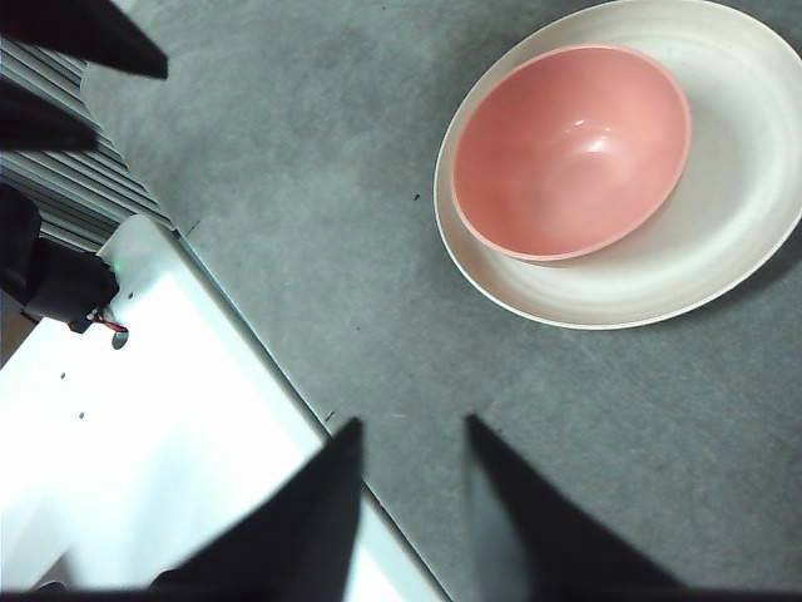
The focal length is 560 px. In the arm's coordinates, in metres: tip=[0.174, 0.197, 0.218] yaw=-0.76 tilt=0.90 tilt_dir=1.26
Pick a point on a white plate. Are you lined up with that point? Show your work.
White plate: pixel (733, 207)
Going straight down, the gripper lands at: (596, 499)
Gap right in the picture ≈ 0.087 m
Gap up in the picture ≈ 0.139 m
Picture right, in the arm's axes = (cos(yaw), sin(yaw)) = (cos(-0.76), sin(-0.76)) = (0.725, -0.689)
Picture up, in the arm's axes = (-sin(yaw), cos(yaw)) = (0.689, 0.725)
Move = gap right · picture right + gap up · picture up = 0.087 · (0.725, -0.689) + 0.139 · (0.689, 0.725) = (0.159, 0.041) m
New position = tip + move = (0.174, 0.197) + (0.159, 0.041) = (0.333, 0.238) m
Distance to move = √(0.159² + 0.041²) = 0.164 m
Lined up (within 0.02 m)? 0.164 ≥ 0.02, so no
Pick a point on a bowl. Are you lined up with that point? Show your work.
Bowl: pixel (572, 151)
Going straight down, the gripper lands at: (596, 499)
Gap right in the picture ≈ 0.013 m (measured in the arm's xy plane; from this camera angle, the point appears left of the landing spot)
Gap up in the picture ≈ 0.196 m
Picture right, in the arm's axes = (cos(yaw), sin(yaw)) = (cos(-0.76), sin(-0.76)) = (0.725, -0.689)
Picture up, in the arm's axes = (-sin(yaw), cos(yaw)) = (0.689, 0.725)
Move = gap right · picture right + gap up · picture up = 0.013 · (0.725, -0.689) + 0.196 · (0.689, 0.725) = (0.144, 0.133) m
New position = tip + move = (0.174, 0.197) + (0.144, 0.133) = (0.318, 0.330) m
Distance to move = √(0.144² + 0.133²) = 0.196 m
Lined up (within 0.02 m)? 0.196 ≥ 0.02, so no
